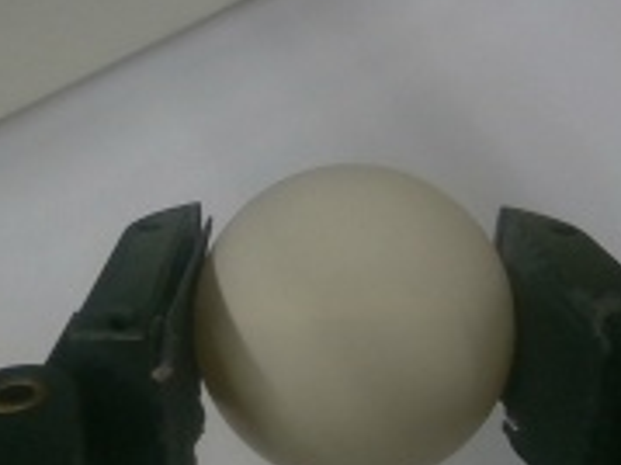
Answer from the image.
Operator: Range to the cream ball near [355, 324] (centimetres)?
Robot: About 8.5 cm.
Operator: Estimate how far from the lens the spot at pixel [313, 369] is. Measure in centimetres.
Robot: It's 8.4 cm away.
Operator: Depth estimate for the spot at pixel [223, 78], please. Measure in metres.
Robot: Close to 0.321 m.
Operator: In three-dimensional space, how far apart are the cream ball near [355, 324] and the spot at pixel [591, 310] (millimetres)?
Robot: ~25 mm
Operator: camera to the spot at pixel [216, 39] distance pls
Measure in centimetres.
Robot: I'd estimate 32.8 cm.
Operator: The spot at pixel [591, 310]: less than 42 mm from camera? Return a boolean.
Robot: false
